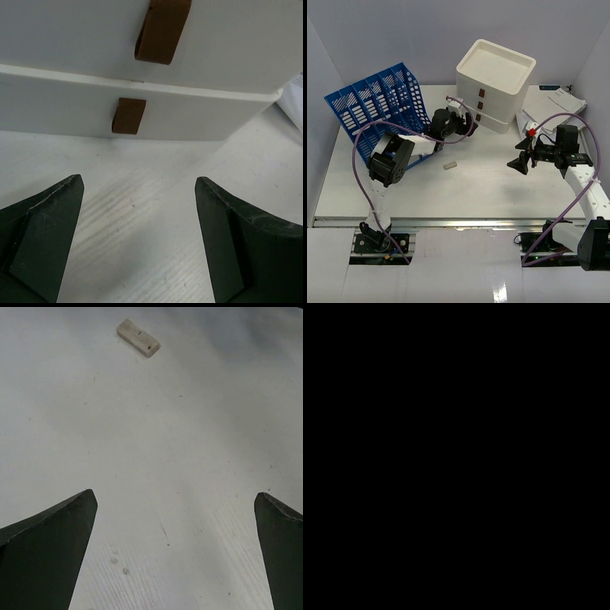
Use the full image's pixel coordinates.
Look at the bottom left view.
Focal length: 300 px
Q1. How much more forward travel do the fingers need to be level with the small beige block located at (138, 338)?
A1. 257 mm

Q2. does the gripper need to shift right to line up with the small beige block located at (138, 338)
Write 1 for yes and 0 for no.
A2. 0

